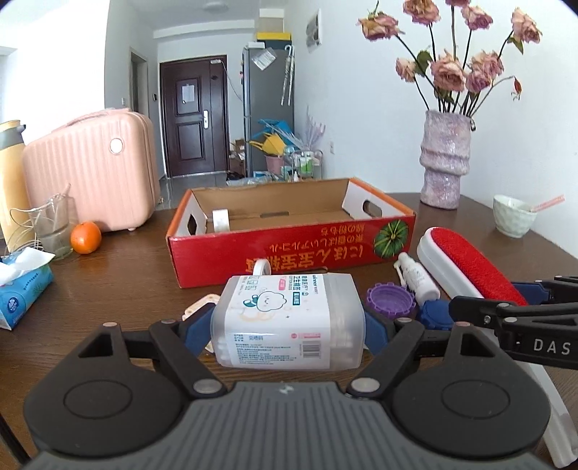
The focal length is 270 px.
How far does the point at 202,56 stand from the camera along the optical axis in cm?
364.8

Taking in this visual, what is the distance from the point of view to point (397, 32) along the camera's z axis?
36.0 centimetres

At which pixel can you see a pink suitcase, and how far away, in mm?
[90,173], 405 mm

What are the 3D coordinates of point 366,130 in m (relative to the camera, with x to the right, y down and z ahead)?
(0.439, -0.617, 1.373)

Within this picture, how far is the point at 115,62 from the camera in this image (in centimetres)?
201.6

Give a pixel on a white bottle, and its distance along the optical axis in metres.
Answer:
(417,276), 0.296 metres

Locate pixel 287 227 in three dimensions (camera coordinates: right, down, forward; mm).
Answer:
(-1, -16, 313)

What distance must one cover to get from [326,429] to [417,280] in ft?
0.939

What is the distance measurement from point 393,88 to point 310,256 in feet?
3.673

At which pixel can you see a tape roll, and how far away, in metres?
[221, 219], 0.434 metres

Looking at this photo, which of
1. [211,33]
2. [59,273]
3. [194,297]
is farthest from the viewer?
[211,33]

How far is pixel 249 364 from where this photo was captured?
0.126 metres

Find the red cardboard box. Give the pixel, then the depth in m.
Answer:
(289, 249), 0.327 m

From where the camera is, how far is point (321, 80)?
1.906 m

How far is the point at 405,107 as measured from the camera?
0.996 m

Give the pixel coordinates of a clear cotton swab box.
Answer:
(289, 321)

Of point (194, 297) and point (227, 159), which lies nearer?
point (194, 297)

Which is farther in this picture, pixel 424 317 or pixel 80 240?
pixel 80 240

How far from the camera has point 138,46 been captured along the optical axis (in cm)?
257.1

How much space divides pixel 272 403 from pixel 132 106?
3.925 metres

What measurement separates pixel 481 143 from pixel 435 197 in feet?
0.948

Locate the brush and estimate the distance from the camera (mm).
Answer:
(469, 267), 167 mm

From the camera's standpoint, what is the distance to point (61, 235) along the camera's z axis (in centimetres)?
37.9
